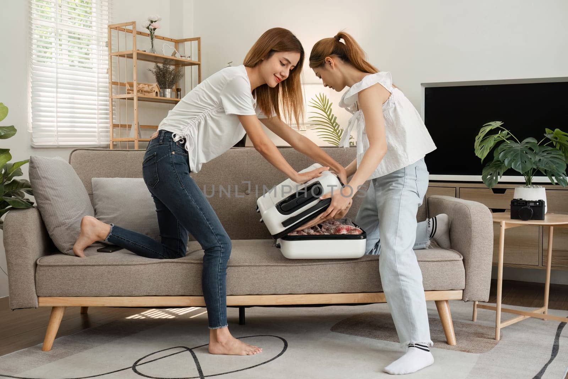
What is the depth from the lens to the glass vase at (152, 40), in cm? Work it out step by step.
Edge pixels: (152, 28), (152, 53)
Real span across the view ≈ 19.9 cm
Apparent span = 53 - 28 = 25 px
Focal length ≈ 530 px
Distance = focal length · real span / apparent span = 530 · 19.9 / 25 = 421.9 cm
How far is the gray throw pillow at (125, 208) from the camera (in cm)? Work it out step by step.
Edge pixels: (93, 207), (155, 207)
Real span across the view ≈ 28.6 cm
Apparent span = 155 - 93 = 62 px
Distance = focal length · real span / apparent span = 530 · 28.6 / 62 = 244.5 cm
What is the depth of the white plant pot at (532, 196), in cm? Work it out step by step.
Edge pixels: (514, 189), (547, 205)
Real span across the view ≈ 17.0 cm
Apparent span = √((547 - 514)² + (205 - 189)²) = 37 px
Distance = focal length · real span / apparent span = 530 · 17.0 / 37 = 243.5 cm
